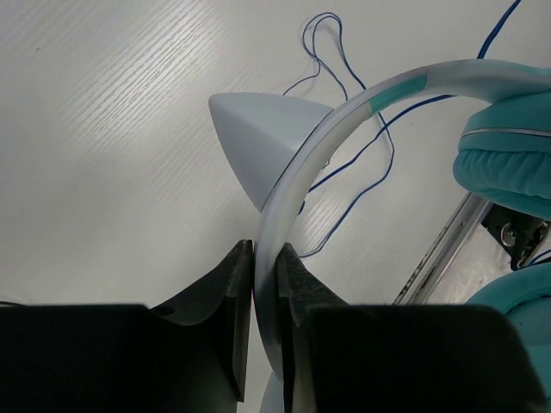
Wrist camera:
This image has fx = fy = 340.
point (397,188) distance from viewpoint (centimetres):
36.8
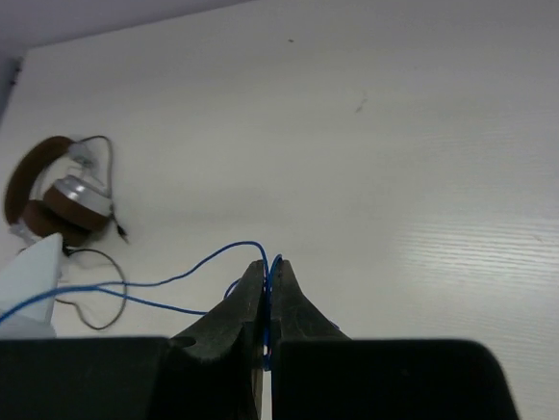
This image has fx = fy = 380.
point (558,365) distance from viewpoint (centimetres):
27.9
